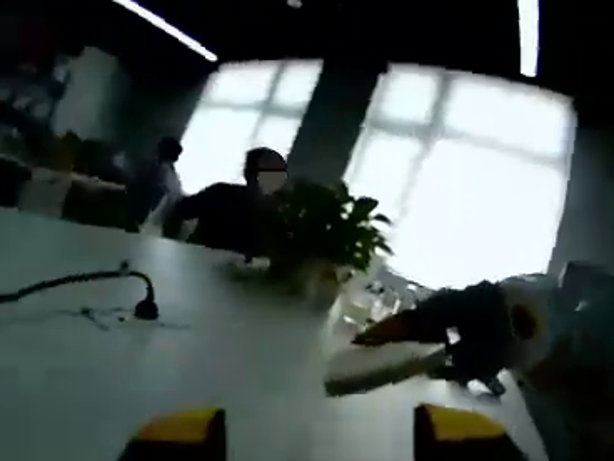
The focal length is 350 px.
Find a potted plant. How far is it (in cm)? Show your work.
Position in the image: (329, 236)
Opposite edges: (271, 239), (387, 244)
Size in pixels = √((387 − 271)² + (244 − 239)²) = 116 px
Physical size ≈ 36.8 cm
Depth = focal length × physical size / size in pixels = 350 × 36.8 / 116 = 111.0 cm
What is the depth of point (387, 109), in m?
2.915
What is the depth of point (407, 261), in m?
2.728
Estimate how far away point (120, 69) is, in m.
3.874
